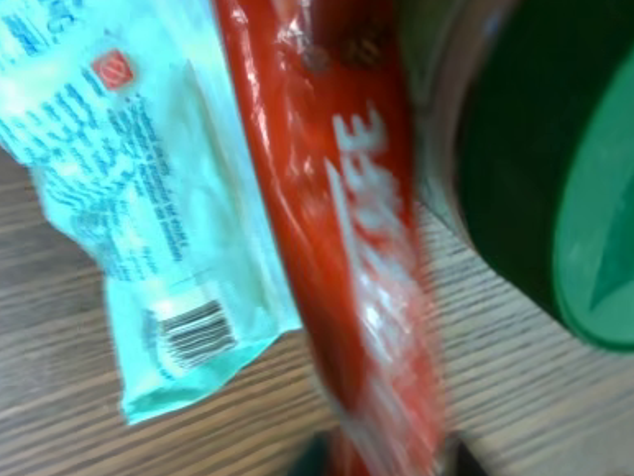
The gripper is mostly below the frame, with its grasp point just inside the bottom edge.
- the packet at (124,194) up/down offset (gripper frame): up: 0.035 meters
- remaining stroke from the jaw tips to the packet at (124,194): 0.043 meters
- the packet at (124,194) left or right of hand: left
